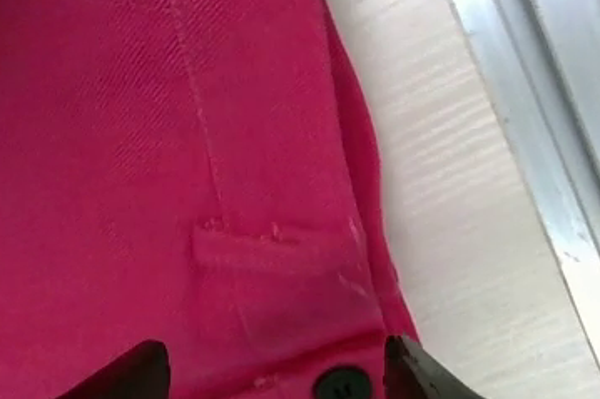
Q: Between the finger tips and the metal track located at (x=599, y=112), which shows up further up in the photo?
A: the metal track located at (x=599, y=112)
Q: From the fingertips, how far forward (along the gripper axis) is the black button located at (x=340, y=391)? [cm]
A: 3.7 centimeters
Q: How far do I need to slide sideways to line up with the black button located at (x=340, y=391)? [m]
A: right: 0.020 meters
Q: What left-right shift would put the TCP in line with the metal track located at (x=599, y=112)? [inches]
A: right: 4.1 inches
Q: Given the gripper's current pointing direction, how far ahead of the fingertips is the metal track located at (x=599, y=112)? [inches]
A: 3.7 inches
